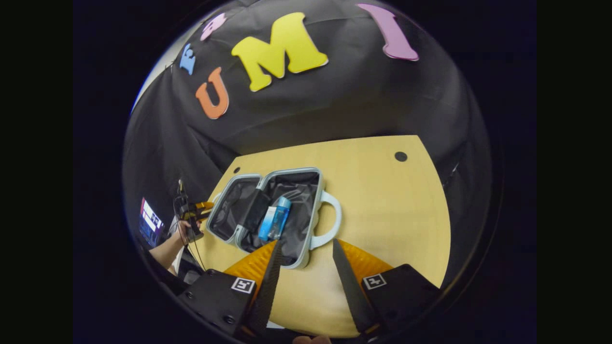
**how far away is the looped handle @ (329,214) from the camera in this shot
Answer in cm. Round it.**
Approximately 47 cm.

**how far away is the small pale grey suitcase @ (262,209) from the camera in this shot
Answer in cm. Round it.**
Approximately 52 cm.

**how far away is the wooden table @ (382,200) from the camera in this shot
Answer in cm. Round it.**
Approximately 44 cm.

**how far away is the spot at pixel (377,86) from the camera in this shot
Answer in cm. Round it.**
Approximately 52 cm.

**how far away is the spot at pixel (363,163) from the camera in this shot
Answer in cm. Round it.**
Approximately 58 cm.

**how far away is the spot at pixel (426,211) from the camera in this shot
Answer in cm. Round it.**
Approximately 36 cm.

